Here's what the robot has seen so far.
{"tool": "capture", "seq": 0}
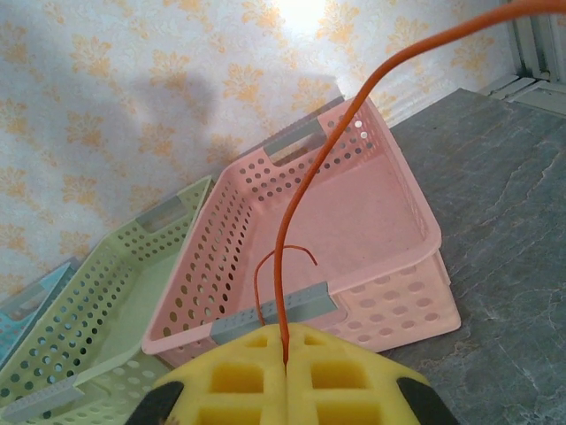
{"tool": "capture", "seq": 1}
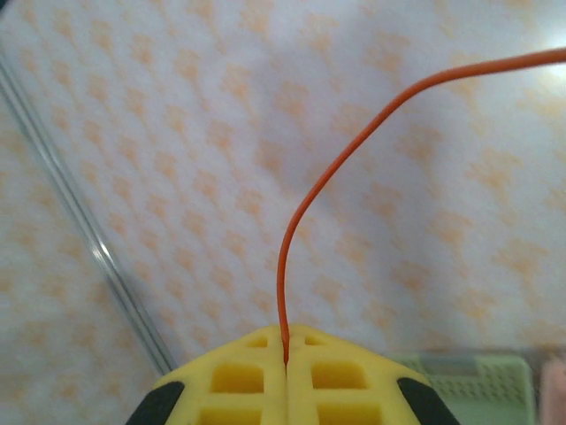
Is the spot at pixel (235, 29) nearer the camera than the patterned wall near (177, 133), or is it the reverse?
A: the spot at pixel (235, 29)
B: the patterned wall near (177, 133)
A: the spot at pixel (235, 29)
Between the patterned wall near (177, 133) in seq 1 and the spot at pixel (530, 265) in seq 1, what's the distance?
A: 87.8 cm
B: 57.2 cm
B: 57.2 cm
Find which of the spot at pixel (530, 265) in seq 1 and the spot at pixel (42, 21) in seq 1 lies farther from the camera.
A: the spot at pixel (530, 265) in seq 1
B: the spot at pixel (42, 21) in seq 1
B: the spot at pixel (42, 21) in seq 1
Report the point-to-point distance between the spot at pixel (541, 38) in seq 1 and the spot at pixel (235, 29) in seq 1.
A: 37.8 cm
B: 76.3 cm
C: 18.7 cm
A: 37.8 cm
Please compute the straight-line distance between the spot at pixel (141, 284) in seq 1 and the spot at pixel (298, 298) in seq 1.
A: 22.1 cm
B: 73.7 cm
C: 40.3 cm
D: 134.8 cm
C: 40.3 cm
